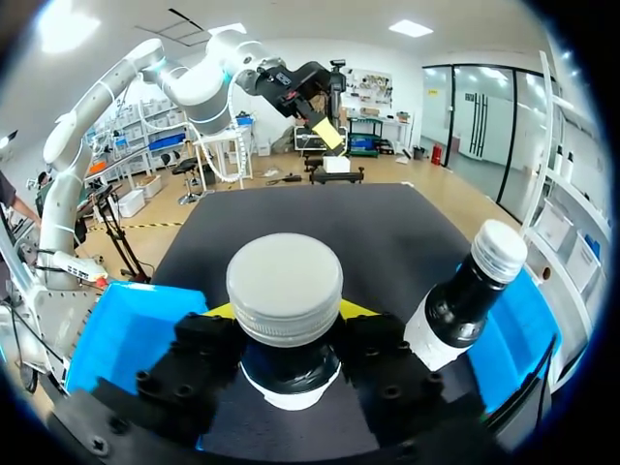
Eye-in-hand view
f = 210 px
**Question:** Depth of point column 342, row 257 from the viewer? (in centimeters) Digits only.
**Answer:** 35.3

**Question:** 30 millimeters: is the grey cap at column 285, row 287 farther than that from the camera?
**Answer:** yep

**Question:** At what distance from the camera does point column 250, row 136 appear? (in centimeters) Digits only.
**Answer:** 363.6

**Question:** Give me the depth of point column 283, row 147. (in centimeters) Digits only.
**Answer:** 376.4

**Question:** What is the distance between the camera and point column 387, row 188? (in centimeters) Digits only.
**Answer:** 59.2

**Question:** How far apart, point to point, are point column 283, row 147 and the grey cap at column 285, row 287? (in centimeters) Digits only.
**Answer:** 401.7

